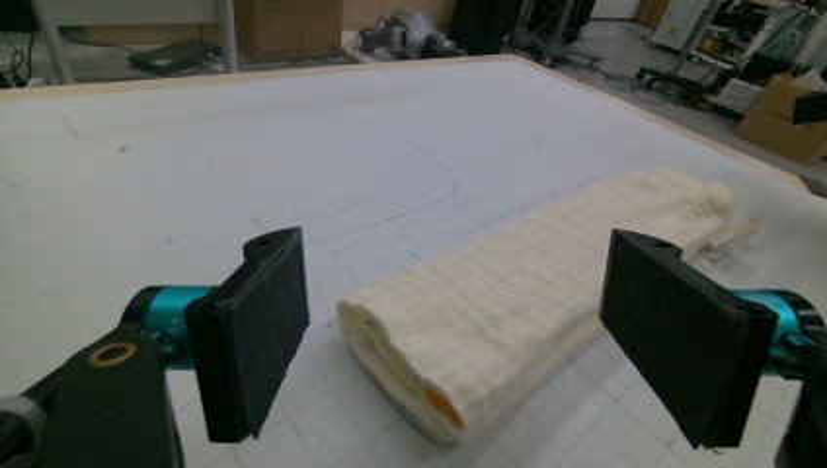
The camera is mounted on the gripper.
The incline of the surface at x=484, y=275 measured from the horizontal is 8°.
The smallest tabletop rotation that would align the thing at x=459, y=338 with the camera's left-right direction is 39°.
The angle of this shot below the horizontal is 37°.
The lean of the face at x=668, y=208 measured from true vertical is 70°.
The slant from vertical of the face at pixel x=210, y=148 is 90°.
